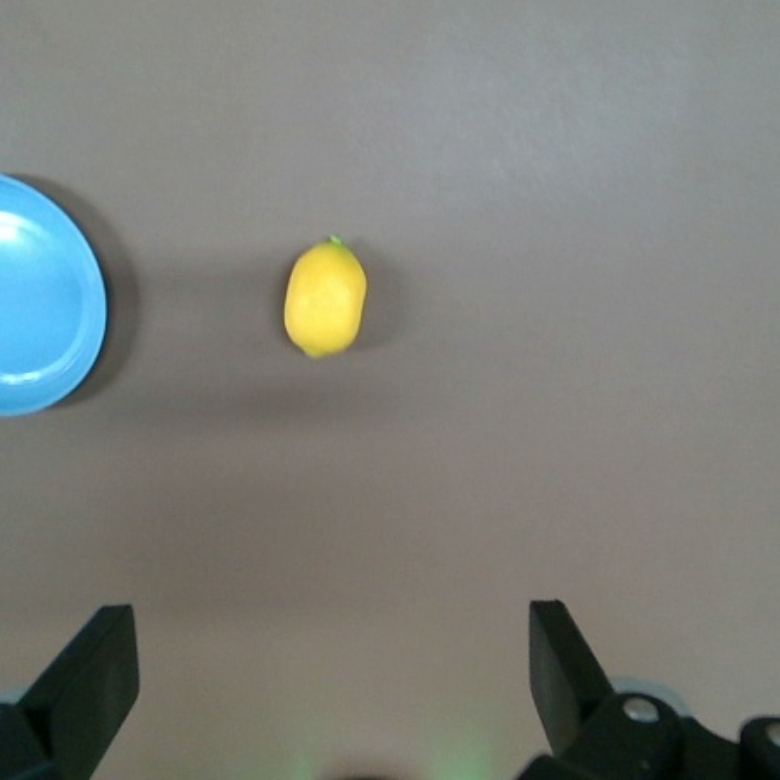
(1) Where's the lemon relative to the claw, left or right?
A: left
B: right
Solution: A: left
